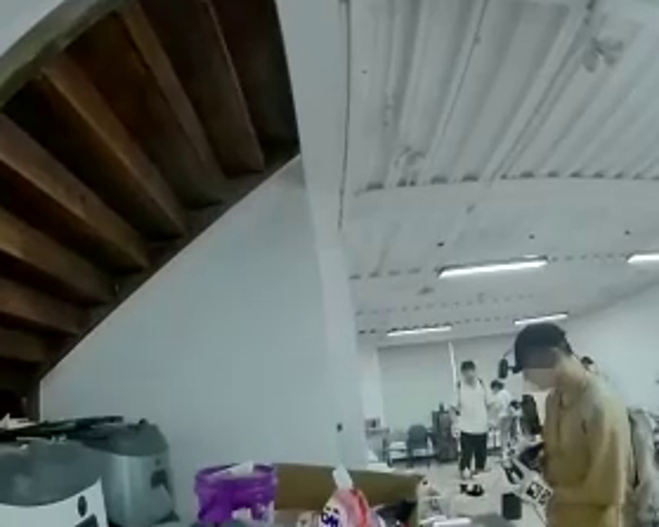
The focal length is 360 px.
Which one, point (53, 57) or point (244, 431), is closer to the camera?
point (53, 57)

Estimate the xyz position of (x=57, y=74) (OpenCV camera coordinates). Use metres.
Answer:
(-0.722, -0.599, 0.813)

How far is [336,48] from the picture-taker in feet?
4.28

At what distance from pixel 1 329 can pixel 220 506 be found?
1.54 m

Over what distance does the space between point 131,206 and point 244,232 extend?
60.0 centimetres

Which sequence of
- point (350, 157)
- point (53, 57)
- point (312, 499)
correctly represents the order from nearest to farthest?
point (53, 57)
point (312, 499)
point (350, 157)

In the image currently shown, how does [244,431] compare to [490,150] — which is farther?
[490,150]

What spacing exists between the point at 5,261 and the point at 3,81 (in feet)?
2.48

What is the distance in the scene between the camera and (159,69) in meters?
1.09

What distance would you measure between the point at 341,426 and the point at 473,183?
1.98m

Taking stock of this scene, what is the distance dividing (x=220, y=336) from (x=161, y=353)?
320 millimetres

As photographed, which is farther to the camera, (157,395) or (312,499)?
(157,395)

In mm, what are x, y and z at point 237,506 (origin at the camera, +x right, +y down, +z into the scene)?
(-143, 424, 513)

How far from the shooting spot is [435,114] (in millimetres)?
2019

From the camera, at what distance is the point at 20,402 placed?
1.45 meters

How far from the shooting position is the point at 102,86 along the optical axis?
3.363ft

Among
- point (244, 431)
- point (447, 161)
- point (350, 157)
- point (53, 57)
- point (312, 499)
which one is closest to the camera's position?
point (53, 57)

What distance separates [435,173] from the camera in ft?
8.35

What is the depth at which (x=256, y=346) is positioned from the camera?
65.41 inches

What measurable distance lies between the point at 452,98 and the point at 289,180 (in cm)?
96.2

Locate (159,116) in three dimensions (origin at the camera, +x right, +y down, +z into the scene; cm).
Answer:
(-59.9, -57.9, 123.4)

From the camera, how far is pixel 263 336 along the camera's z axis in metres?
1.68

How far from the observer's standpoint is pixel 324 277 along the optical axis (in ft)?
6.13
